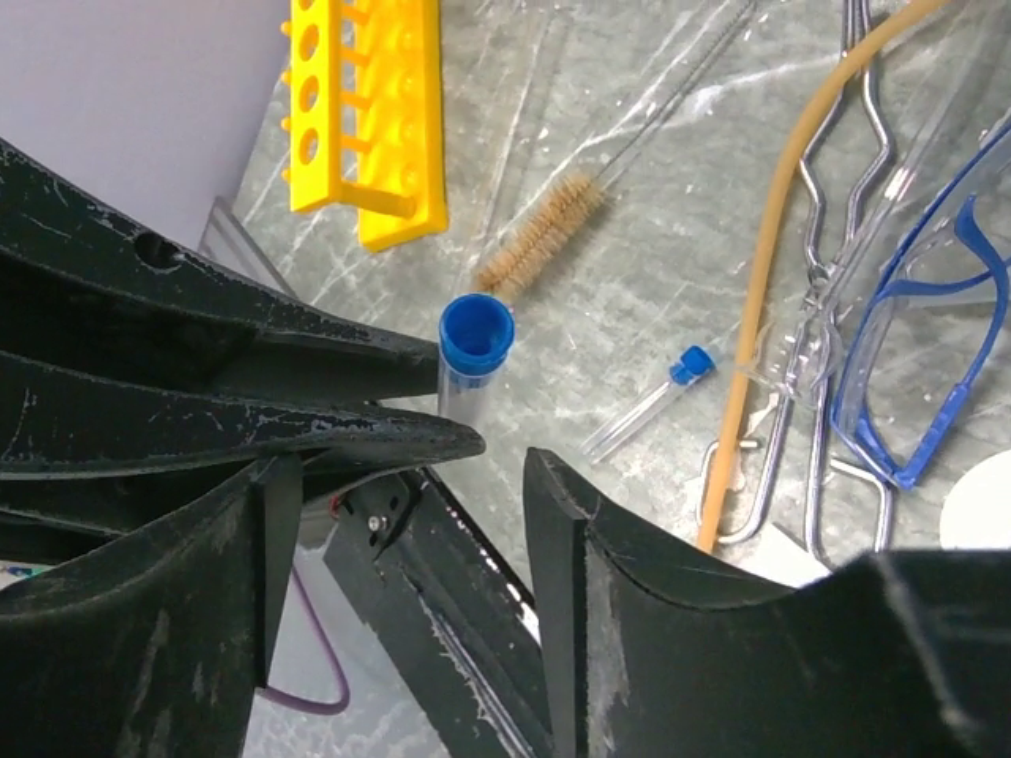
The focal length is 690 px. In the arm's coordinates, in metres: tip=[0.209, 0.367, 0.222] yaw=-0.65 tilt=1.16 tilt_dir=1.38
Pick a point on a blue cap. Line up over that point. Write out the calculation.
Blue cap: pixel (474, 319)
Where the gripper would land: (426, 461)
Offset right in the image ≈ 0.029 m
Offset up in the image ≈ 0.026 m
Image right, in the arm's axes = (cos(yaw), sin(yaw)) = (cos(-0.65), sin(-0.65)) = (0.796, -0.605)
Image up, in the arm's axes = (-sin(yaw), cos(yaw)) = (0.605, 0.796)
Move = offset right × image right + offset up × image up = 0.029 × (0.796, -0.605) + 0.026 × (0.605, 0.796) = (0.039, 0.003) m
Target = tip + move = (0.209, 0.367) + (0.039, 0.003) = (0.248, 0.370) m
Distance to move = √(0.039² + 0.003²) = 0.039 m
Lined up to begin with (within 0.02 m)? 0.039 ≥ 0.02, so no
